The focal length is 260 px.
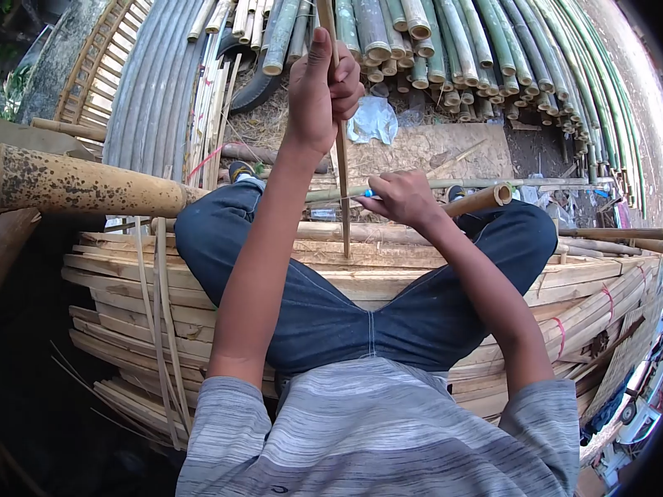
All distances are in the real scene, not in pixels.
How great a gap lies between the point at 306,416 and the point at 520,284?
0.40 metres

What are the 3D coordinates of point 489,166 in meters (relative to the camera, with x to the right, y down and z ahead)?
(1.008, -0.504, 1.326)

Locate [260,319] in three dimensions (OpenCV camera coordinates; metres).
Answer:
(-0.079, 0.080, 0.271)

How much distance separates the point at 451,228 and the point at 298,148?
10.34 inches

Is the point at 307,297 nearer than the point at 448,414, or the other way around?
the point at 448,414

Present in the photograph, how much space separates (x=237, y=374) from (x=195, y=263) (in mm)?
200

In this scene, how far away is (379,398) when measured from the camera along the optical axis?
0.31m

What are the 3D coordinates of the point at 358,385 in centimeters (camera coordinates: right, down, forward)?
(4.4, 20.6, 34.2)

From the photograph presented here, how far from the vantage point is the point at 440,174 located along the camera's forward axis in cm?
129.9

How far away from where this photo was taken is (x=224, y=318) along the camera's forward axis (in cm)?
26.2

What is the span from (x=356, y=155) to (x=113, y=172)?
3.924ft

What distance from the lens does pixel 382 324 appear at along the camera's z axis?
451 millimetres

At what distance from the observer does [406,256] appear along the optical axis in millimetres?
636

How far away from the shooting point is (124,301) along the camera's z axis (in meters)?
0.61

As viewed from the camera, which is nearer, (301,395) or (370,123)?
(301,395)

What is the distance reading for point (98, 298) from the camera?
2.032 feet

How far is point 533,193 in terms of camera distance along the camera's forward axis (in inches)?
51.22

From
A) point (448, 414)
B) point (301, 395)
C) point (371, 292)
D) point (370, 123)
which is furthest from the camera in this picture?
point (370, 123)

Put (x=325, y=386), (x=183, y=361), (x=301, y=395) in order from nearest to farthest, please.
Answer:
(x=301, y=395) < (x=325, y=386) < (x=183, y=361)

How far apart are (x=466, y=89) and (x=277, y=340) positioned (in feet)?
4.43

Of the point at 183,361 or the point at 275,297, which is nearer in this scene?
the point at 275,297

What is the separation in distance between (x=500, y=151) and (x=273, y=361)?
1.75m

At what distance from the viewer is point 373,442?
20.6 centimetres
